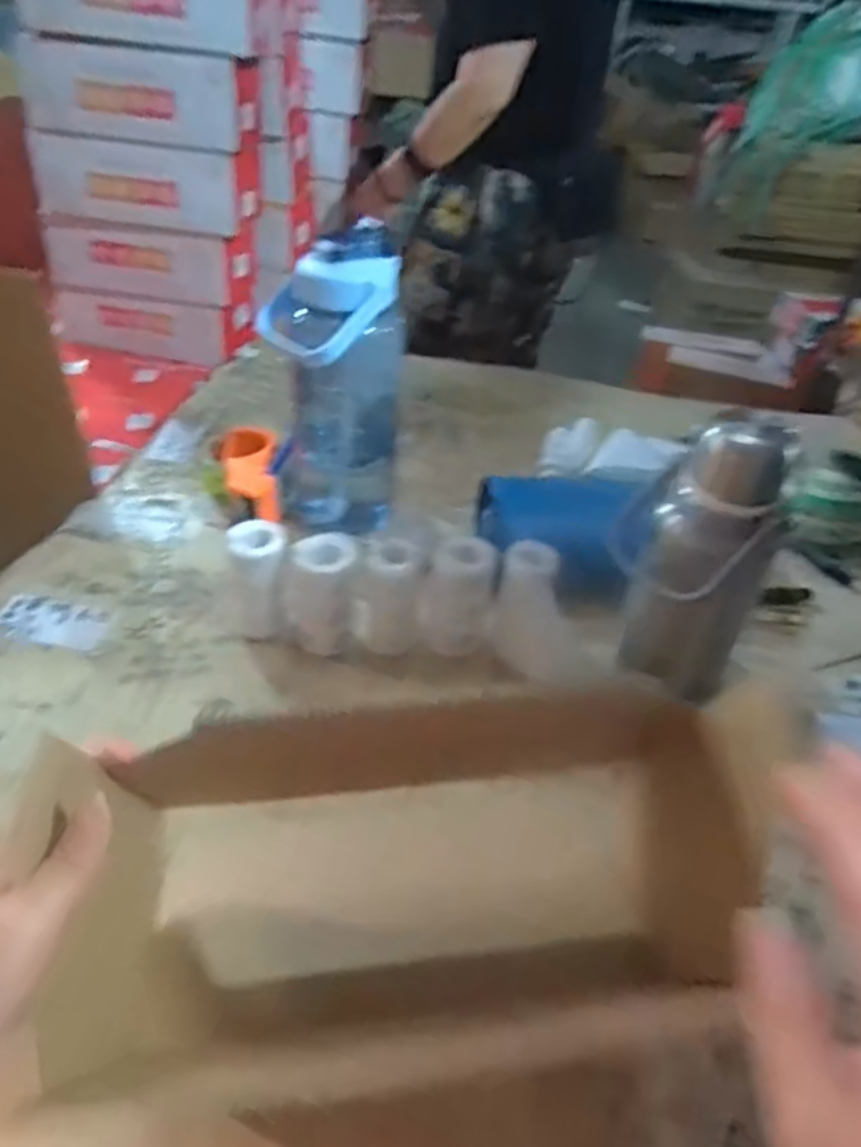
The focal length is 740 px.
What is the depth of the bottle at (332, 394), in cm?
71.4
